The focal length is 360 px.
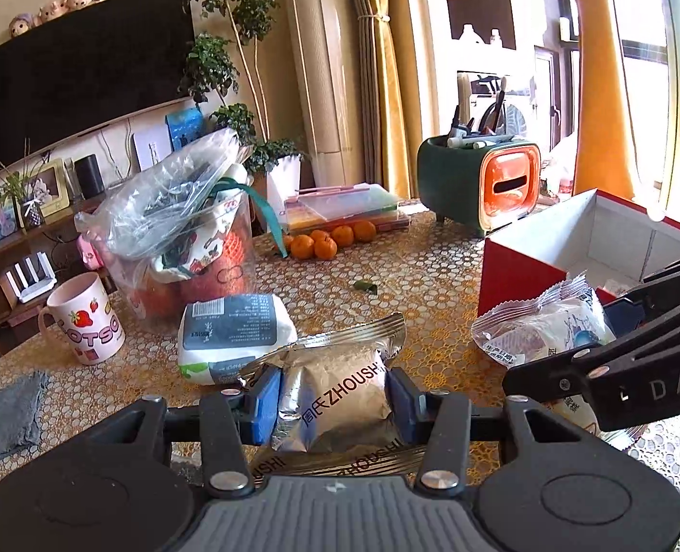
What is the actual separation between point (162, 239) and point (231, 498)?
15.19 inches

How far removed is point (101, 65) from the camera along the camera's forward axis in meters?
1.238

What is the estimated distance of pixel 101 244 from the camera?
1.140 feet

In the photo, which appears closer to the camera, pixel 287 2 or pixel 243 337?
pixel 243 337

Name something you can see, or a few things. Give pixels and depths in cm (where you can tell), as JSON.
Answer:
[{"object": "white tissue pack", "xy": [233, 336], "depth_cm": 32.7}, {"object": "silver ZHOUSHI snack packet", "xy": [339, 391], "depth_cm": 13.8}, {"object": "strawberry mug", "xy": [84, 319], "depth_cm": 34.8}, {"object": "green-and-orange desk organizer", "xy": [482, 180], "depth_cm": 48.4}, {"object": "grey cloth", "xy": [12, 418]}]

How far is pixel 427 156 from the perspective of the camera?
551 mm

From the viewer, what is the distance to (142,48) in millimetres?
1309

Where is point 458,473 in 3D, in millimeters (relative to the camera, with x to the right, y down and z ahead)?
(23, 38, 60)

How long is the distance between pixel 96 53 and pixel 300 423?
1.955 metres

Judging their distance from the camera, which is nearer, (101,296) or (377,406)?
(377,406)

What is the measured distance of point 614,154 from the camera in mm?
604

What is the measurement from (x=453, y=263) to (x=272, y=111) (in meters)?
1.584

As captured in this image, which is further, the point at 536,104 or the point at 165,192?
the point at 536,104

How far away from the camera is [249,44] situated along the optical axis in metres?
1.499

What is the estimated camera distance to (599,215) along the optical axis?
416mm

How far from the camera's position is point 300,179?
74.30 inches

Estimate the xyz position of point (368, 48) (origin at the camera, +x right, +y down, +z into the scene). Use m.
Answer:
(0.138, -1.067, 1.442)

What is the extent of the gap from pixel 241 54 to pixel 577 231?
169.3 cm
